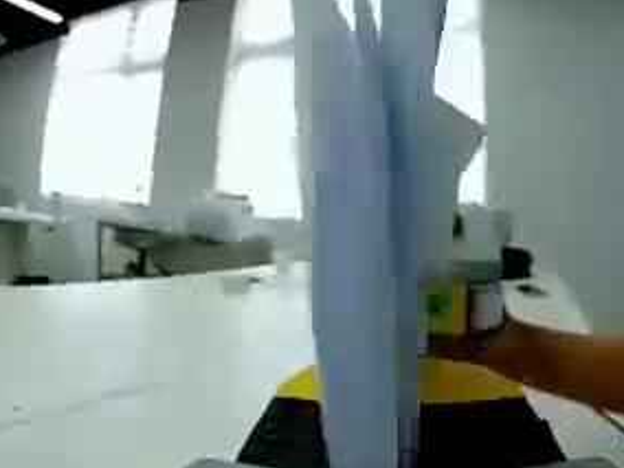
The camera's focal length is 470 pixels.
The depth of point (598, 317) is 2.12 metres.
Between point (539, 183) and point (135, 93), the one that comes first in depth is point (539, 183).
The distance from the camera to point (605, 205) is 2.09 metres.
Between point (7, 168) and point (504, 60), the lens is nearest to point (504, 60).
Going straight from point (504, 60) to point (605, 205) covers 1.00 metres.
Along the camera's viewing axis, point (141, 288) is 1.19 metres out.
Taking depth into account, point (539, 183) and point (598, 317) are 0.82 metres apart.
